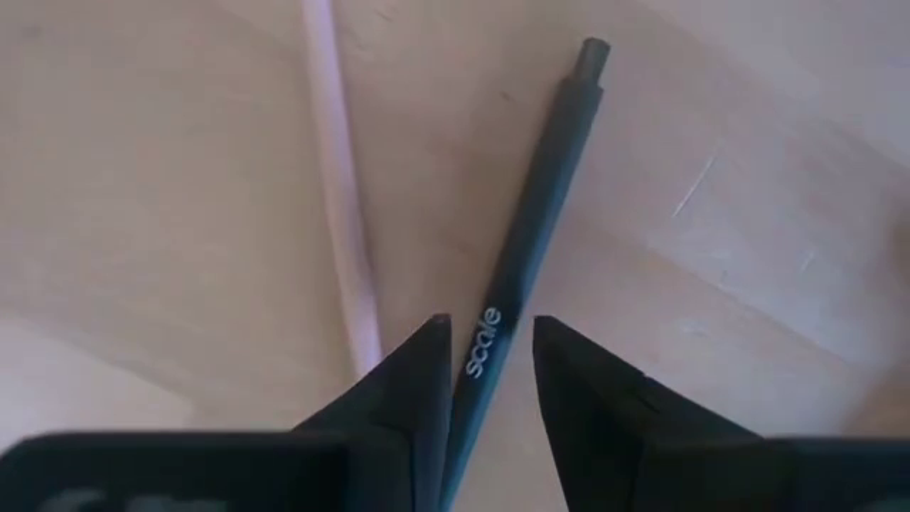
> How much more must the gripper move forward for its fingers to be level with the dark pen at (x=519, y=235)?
0.9 cm
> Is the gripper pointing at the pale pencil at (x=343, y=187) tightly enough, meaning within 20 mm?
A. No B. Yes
A.
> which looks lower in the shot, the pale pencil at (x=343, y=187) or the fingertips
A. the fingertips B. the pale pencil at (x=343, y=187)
A.
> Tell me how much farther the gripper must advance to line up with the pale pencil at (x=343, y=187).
1.4 cm
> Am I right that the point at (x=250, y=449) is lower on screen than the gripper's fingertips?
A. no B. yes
B.
